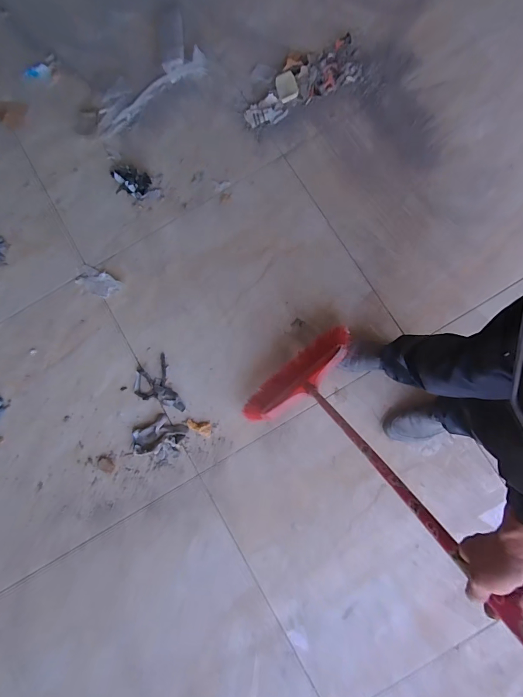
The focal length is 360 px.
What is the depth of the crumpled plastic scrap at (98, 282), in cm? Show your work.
Edges: (84, 266), (118, 290)
Real span ≈ 14.4 cm
Span in the image = √((118 − 84)² + (290 − 266)²) = 42 px
Distance = focal length × real span / span in the image = 360 × 14.4 / 42 = 123.4 cm
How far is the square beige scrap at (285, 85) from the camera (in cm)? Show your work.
Edges: (281, 73), (291, 101)
Real span ≈ 10.3 cm
Span in the image = √((291 − 281)² + (101 − 73)²) = 30 px
Distance = focal length × real span / span in the image = 360 × 10.3 / 30 = 123.6 cm
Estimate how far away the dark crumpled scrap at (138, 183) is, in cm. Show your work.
Edges: (109, 172), (160, 194)
Real span ≈ 19.1 cm
Span in the image = √((160 − 109)² + (194 − 172)²) = 56 px
Distance = focal length × real span / span in the image = 360 × 19.1 / 56 = 122.8 cm
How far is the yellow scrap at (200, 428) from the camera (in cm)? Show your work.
Edges: (185, 423), (212, 427)
Real span ≈ 8.8 cm
Span in the image = √((212 − 185)² + (427 − 423)²) = 27 px
Distance = focal length × real span / span in the image = 360 × 8.8 / 27 = 117.3 cm
